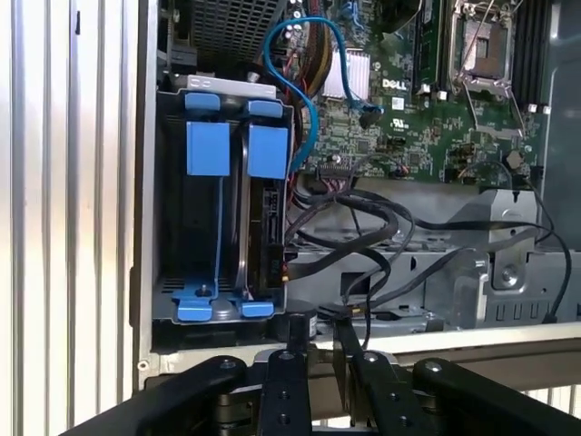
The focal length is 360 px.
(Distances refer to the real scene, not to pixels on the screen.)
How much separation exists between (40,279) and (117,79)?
0.179 m

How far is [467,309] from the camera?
232 mm

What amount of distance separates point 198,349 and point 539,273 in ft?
0.985

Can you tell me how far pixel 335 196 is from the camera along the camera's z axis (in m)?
0.335

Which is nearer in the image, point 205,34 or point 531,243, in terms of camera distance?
point 205,34

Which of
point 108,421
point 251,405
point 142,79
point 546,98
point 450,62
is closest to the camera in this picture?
point 108,421

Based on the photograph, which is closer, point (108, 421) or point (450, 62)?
point (108, 421)

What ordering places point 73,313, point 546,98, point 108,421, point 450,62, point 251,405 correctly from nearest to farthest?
point 108,421 → point 251,405 → point 73,313 → point 450,62 → point 546,98

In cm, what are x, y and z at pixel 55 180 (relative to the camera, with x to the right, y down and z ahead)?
(-19.3, -3.5, 29.4)

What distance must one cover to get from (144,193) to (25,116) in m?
0.206

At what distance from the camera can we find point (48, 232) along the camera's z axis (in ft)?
0.965

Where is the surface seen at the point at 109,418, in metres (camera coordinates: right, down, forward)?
(-0.043, 0.047, 0.085)

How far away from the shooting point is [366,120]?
1.120 feet

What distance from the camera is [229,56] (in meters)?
0.271

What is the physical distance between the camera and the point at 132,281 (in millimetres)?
165

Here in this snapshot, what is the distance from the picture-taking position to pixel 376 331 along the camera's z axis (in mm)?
221

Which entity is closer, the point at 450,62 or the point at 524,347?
the point at 524,347

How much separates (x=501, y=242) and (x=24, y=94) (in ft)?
1.312

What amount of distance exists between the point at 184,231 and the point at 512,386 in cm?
26.8

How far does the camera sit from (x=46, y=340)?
11.74 inches

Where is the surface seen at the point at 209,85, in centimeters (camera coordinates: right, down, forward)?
(-3.9, -6.7, 17.5)

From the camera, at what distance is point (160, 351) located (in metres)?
0.166

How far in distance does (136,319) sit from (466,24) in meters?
0.409
